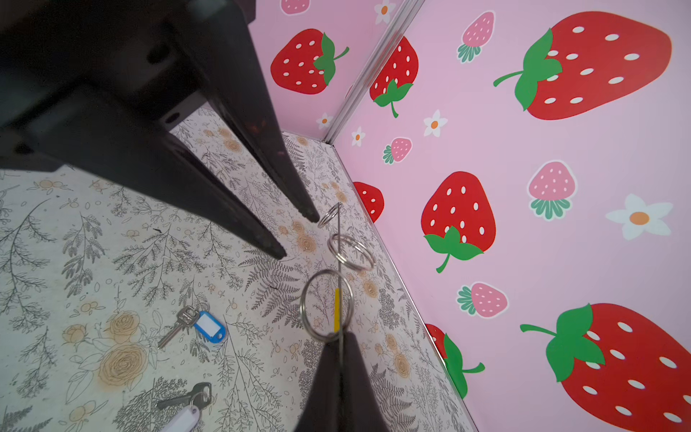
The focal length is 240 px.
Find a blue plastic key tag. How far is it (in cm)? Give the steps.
Position in the image: (207, 324)
Endpoints: (199, 316), (222, 340)
Span in the image = √((222 − 199)² + (340 − 316)²) = 33 px
True span ≈ 4.3 cm
Distance = focal length × true span / span in the image = 240 × 4.3 / 33 = 31.3 cm
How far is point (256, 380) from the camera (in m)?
0.323
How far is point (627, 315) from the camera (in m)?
0.368
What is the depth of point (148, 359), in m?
0.277
